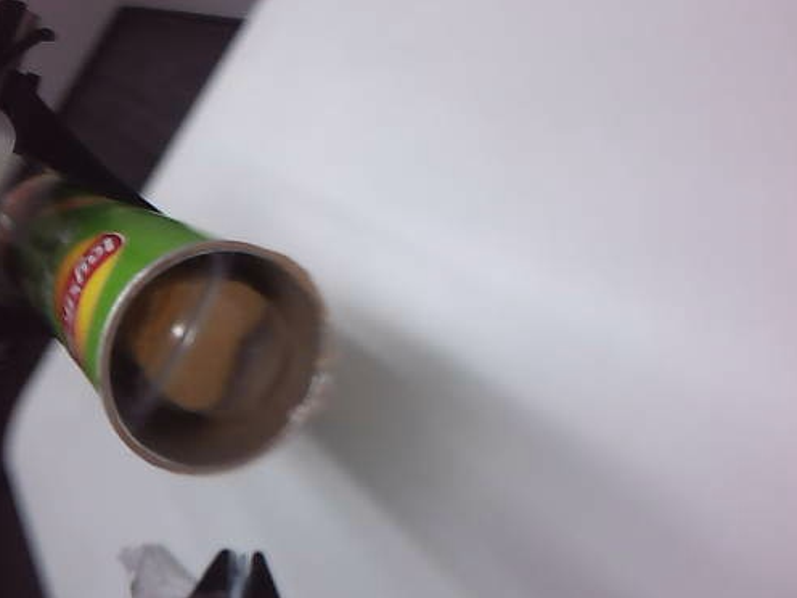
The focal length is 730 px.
The sideways correction needed to align the end effector with the can located at (193, 330) is 29 millimeters to the left.
In the pointing direction, the distance still to close between the jaws and the can located at (193, 330) is 121 millimeters.
